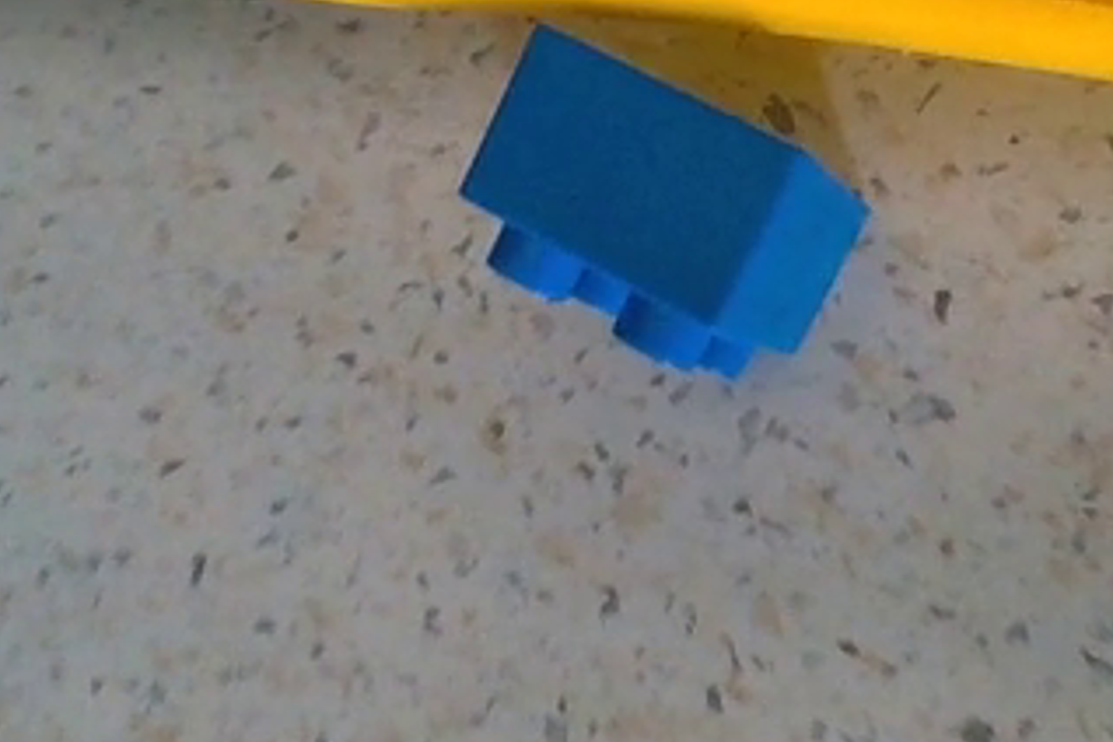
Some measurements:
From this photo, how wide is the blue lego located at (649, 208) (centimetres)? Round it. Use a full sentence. Side to side, the width of the blue lego located at (649, 208) is about 2 centimetres.
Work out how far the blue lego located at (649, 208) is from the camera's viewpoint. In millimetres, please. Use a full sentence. The blue lego located at (649, 208) appears at a camera distance of 131 millimetres.
